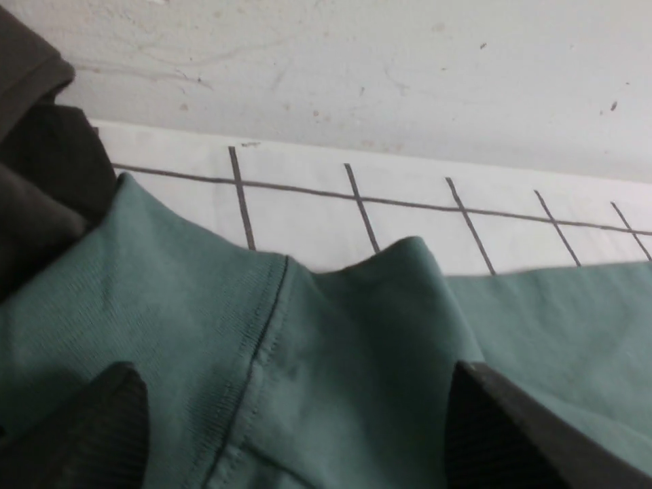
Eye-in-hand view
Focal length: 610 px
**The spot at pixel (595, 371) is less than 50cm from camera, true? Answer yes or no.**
yes

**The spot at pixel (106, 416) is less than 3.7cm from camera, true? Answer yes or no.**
no

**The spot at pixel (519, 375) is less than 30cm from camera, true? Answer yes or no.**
yes

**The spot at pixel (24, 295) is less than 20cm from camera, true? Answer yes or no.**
yes

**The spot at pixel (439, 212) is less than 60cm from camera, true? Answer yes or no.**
yes

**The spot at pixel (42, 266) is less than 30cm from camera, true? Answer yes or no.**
yes

